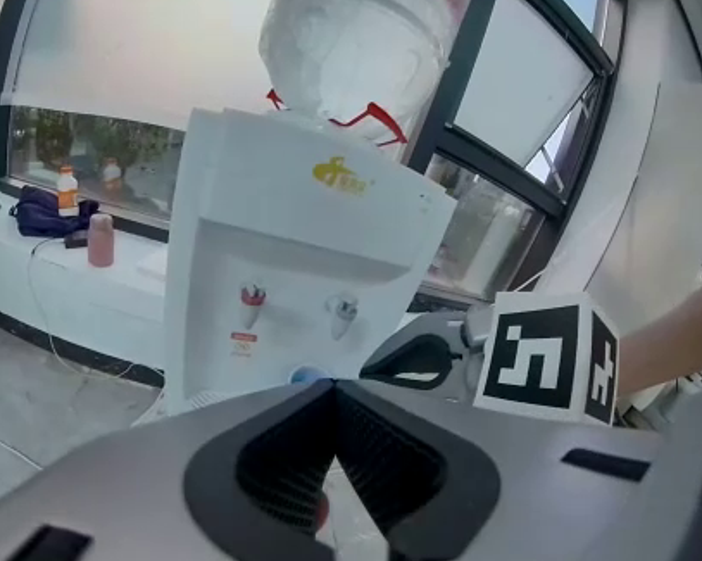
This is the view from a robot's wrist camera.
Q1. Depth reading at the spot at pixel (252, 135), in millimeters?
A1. The depth is 189mm.

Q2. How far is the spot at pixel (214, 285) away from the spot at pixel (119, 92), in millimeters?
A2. Approximately 909mm.

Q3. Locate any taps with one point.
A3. (340, 315)

